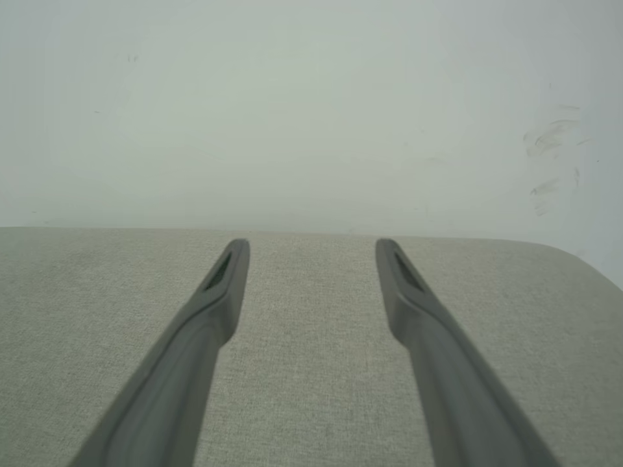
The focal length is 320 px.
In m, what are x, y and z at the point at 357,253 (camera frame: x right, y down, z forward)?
(0.063, 0.027, 0.429)

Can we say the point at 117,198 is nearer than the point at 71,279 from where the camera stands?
No

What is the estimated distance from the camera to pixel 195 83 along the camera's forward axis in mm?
565

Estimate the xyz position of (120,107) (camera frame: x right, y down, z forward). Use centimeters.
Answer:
(-37.3, -24.5, 60.2)

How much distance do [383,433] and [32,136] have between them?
858 mm

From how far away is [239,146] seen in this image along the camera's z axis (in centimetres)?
61.3

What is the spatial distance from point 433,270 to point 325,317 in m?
0.158

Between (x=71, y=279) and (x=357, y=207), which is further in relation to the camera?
(x=357, y=207)

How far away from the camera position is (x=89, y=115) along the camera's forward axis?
615 millimetres

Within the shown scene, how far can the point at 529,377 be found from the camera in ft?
0.858

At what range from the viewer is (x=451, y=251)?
433mm

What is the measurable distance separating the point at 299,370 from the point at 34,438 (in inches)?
7.91

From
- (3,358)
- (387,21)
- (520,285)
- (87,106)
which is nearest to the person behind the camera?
(3,358)

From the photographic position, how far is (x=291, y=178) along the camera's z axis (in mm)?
632

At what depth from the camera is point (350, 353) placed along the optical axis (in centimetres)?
27.9

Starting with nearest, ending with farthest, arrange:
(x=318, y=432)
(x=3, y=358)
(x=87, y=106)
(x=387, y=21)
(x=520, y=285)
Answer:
1. (x=318, y=432)
2. (x=3, y=358)
3. (x=520, y=285)
4. (x=387, y=21)
5. (x=87, y=106)

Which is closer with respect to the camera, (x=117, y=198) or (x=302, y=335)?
(x=302, y=335)

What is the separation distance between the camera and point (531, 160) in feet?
1.854

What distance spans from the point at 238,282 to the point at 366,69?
0.535 meters

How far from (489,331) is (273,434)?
0.220 m

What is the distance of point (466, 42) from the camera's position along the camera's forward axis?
49.3cm

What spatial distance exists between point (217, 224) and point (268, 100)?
0.944 ft

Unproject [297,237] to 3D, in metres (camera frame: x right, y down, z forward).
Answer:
(-0.022, 0.005, 0.485)
